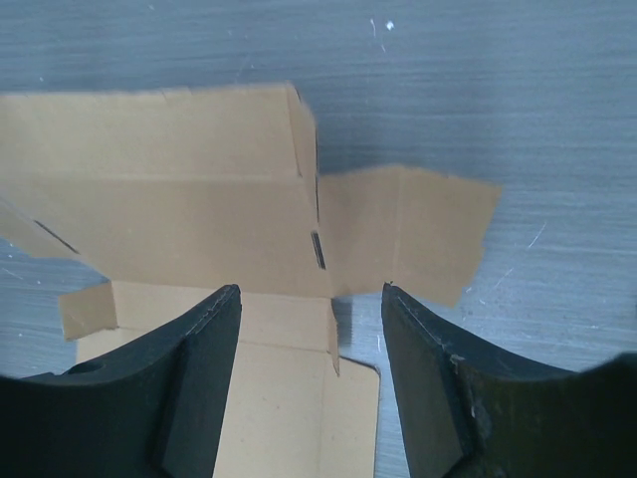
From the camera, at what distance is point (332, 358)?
40.9cm

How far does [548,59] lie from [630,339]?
0.273m

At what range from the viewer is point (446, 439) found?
0.249 ft

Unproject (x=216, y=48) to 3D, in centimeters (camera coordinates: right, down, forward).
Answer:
(-11.1, -22.3, 44.4)

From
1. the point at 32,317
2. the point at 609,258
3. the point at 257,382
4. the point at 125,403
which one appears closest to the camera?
the point at 125,403

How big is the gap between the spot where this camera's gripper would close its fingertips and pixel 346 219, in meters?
0.238

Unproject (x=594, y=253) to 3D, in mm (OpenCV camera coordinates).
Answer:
(264, 9, 362)

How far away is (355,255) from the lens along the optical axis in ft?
1.279

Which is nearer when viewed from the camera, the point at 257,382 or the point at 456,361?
the point at 456,361

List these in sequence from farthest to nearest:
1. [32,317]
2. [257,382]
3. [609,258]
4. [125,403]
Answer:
[32,317], [257,382], [609,258], [125,403]

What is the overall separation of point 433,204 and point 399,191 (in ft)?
0.114

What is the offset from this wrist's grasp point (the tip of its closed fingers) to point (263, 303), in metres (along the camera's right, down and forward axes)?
(-0.052, 0.047, 0.277)

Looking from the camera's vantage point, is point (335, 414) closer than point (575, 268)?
No

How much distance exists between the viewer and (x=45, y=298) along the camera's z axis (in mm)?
487

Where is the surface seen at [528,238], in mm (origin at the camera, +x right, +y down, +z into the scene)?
(207, -5, 374)

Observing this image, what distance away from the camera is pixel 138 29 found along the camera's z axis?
1.527 feet

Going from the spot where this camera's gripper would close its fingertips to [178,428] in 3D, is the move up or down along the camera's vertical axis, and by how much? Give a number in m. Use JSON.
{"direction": "down", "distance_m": 0.022}

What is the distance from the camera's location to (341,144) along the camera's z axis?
41.2 centimetres

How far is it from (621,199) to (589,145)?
0.057 meters

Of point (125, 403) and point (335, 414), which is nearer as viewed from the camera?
point (125, 403)

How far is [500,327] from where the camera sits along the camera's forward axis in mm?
378

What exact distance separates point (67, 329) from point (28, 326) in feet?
0.329

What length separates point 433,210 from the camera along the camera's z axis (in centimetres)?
37.4

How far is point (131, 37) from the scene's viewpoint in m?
0.467

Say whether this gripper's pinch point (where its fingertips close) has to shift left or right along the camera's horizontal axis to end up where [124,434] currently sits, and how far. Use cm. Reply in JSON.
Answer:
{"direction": "left", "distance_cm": 2.8}

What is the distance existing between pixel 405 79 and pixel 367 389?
32.2 centimetres

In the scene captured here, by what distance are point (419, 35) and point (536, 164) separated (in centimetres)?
17.6
